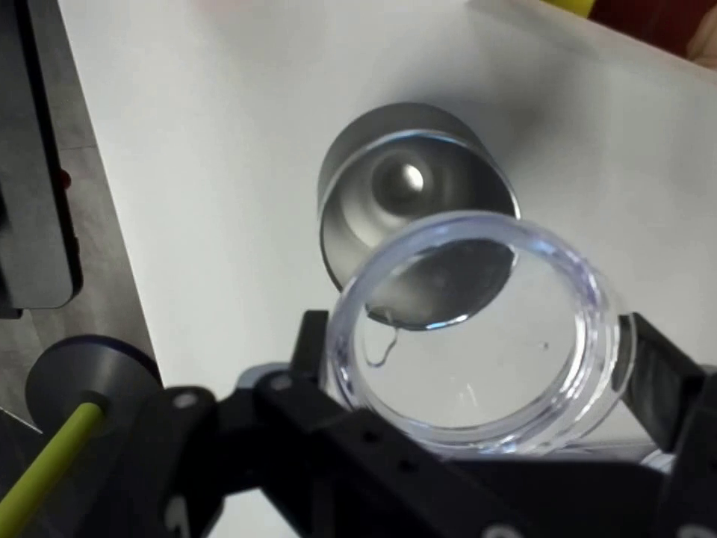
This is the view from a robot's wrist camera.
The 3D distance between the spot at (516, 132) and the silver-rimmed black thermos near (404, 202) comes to 3.0 inches.
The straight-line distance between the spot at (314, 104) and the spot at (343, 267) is 4.5 inches.
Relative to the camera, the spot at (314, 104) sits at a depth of 11.9 inches.
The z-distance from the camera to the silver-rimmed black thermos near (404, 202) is 11.8 inches.
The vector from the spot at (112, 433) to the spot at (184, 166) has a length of 49.0 inches.
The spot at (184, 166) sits 12.4 inches from the camera.
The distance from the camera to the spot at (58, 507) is 57.8 inches.
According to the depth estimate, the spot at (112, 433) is 53.2 inches from the camera.
